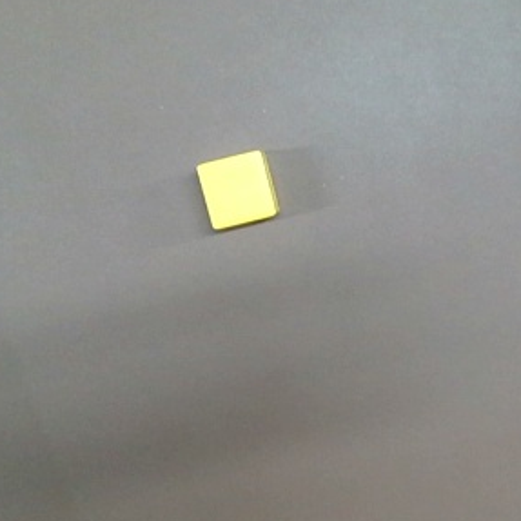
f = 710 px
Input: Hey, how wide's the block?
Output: Measured across, the block comes to 5.2 cm.
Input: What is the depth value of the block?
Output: The z-distance from the camera to the block is 53.9 cm.
